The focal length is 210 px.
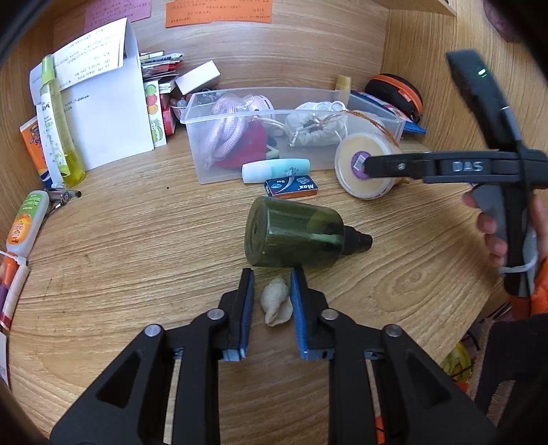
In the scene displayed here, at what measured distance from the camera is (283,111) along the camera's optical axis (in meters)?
0.175

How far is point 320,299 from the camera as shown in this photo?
3.61 inches

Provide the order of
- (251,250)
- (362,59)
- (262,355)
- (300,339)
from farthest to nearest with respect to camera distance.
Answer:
(362,59) → (251,250) → (262,355) → (300,339)

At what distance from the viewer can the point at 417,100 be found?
32.0 cm

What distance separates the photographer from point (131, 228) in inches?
6.38

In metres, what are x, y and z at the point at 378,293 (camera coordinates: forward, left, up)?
(0.130, -0.074, -0.051)

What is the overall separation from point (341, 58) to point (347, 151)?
386mm

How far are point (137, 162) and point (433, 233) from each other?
0.386m

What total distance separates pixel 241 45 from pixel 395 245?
1.415 ft

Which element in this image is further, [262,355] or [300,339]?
[262,355]

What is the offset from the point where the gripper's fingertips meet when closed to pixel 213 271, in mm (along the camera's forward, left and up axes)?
(8, 41, 0)

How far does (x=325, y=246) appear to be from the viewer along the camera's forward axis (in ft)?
0.385

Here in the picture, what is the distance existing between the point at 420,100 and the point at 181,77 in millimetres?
477

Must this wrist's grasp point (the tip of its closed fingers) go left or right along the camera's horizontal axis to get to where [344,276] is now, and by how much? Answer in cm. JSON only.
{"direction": "right", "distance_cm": 5.1}

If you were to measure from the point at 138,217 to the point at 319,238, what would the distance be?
0.165 metres

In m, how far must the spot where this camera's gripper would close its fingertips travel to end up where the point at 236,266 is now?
0.029

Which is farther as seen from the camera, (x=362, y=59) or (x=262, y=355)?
(x=362, y=59)

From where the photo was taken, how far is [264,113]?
0.171 m

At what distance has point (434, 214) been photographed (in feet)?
0.647

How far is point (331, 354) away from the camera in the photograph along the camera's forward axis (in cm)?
6.4

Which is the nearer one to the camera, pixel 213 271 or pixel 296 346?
pixel 296 346

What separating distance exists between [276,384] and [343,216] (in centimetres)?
14.8

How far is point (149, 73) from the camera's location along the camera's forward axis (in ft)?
0.679

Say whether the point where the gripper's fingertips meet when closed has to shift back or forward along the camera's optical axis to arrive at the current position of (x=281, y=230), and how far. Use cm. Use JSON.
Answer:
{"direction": "back", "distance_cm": 2.2}

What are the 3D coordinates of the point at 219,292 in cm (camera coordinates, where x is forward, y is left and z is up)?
(12.8, 3.5, -4.6)

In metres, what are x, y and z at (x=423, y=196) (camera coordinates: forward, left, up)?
(0.223, -0.196, 0.032)

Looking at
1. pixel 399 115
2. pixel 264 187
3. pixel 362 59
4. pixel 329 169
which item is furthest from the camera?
pixel 362 59
